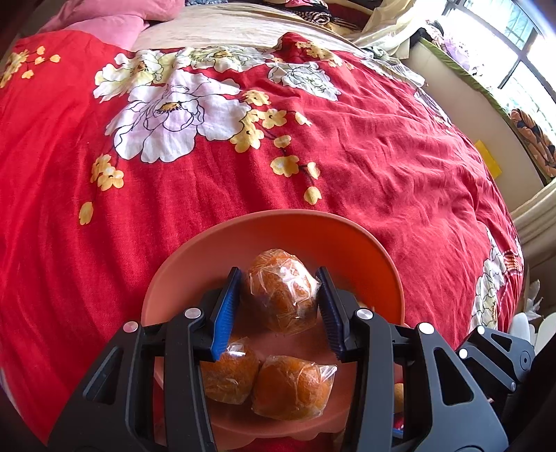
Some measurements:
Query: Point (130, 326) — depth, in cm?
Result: 6 centimeters
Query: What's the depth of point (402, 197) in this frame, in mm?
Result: 177 millimeters
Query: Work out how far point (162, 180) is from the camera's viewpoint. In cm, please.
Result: 14 centimeters
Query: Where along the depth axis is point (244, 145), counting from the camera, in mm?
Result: 161 millimeters
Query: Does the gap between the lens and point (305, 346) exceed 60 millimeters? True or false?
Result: True
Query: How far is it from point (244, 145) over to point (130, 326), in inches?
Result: 6 inches
